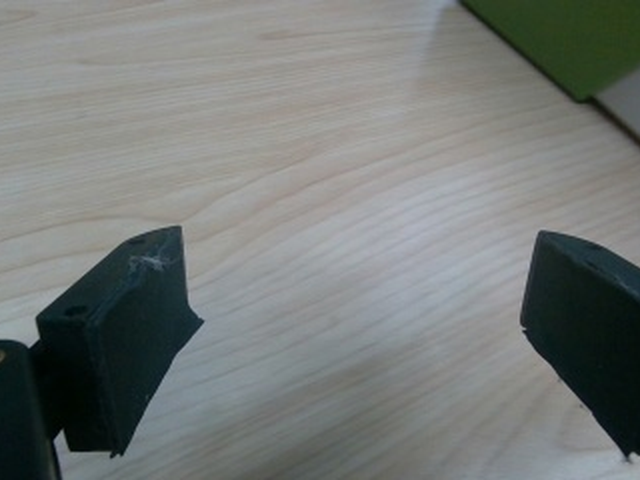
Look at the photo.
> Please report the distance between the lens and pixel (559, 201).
Around 18cm.
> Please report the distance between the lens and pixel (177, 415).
Around 12cm.
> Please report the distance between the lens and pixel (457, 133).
Around 20cm.
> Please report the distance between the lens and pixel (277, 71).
Around 21cm.
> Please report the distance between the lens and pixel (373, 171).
Around 18cm.
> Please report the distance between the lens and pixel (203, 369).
Around 13cm.
